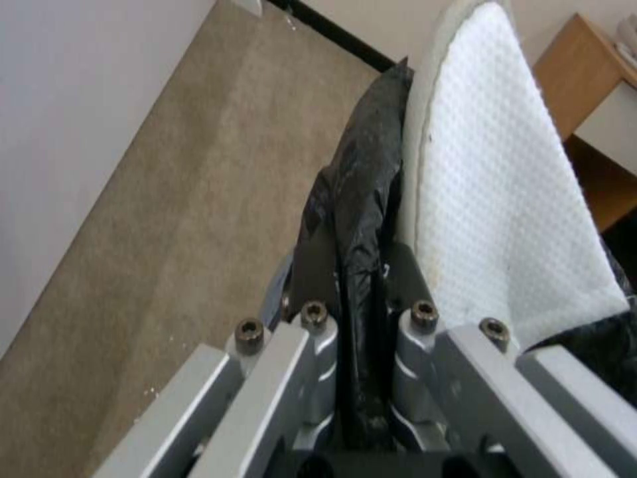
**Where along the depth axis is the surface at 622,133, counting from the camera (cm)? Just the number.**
96.9

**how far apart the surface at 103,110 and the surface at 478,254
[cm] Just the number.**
60.0

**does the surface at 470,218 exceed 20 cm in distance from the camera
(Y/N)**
N.

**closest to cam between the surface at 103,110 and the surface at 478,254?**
surface at 478,254

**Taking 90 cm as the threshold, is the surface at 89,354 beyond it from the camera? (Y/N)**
N.

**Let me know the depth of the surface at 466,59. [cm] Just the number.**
11.2

